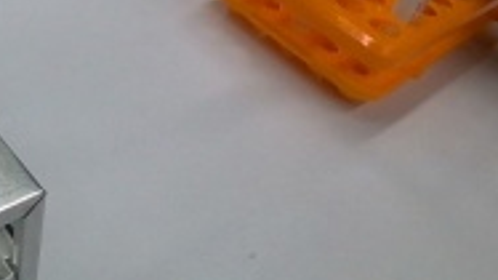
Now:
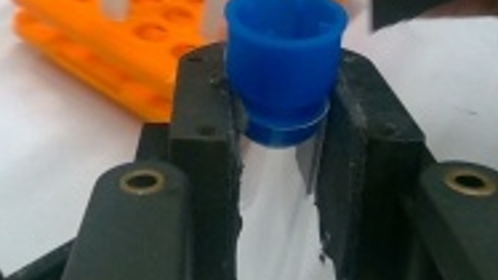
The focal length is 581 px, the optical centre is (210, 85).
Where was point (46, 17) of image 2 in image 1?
out of view
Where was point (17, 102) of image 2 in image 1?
[211, 49]
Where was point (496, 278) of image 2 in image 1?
on the gripper
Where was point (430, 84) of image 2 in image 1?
out of view
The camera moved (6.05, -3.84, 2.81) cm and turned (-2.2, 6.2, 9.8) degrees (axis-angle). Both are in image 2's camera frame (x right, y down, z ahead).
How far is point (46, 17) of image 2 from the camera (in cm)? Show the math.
Match in image 1: out of view, so can't triangulate
Depth by eye ≈ 29.3 cm
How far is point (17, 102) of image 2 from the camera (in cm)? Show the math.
Match in image 1: (211, 49)
Lens distortion: small
With the camera's turn undone = (211, 49) rotated by (2.2, -6.2, -9.8) degrees = (140, 32)
Shift in x = 140 − 17 = 123 px
Pixels from centre = 140 − 210 = -70 px
Depth = (focal length × move right − pixels from centre × move ahead) / shift = (581 × 6.05 − (-70) × 2.81) / 123 = (3515.05 − (-196.7)) / 123 = 3711.75 / 123 = 30.2 cm
